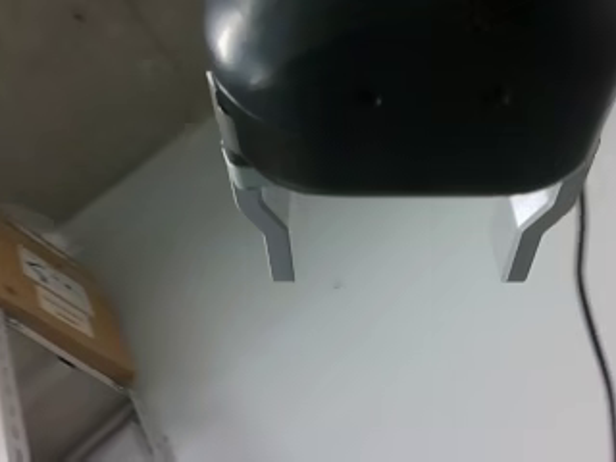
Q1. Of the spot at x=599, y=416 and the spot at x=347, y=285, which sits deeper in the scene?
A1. Looks like the spot at x=347, y=285.

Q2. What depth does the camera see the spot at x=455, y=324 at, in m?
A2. The camera is 1.092 metres from the spot at x=455, y=324.

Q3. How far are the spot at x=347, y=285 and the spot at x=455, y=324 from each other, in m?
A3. That's roughly 0.276 metres.

